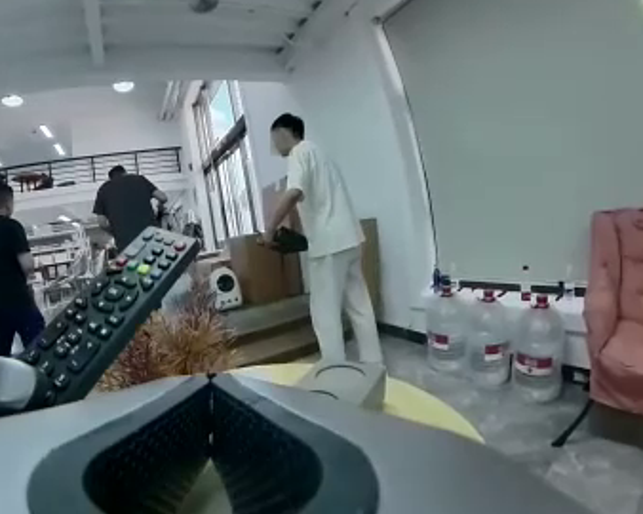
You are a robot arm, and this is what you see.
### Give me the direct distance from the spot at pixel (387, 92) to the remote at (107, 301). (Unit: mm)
It's about 2412 mm.

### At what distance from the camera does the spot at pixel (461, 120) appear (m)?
Around 1.916 m.

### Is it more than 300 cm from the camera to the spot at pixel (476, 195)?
no

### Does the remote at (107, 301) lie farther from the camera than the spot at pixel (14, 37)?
no

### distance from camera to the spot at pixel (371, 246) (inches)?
About 98.3 in from the camera.

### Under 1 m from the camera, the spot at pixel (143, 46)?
no

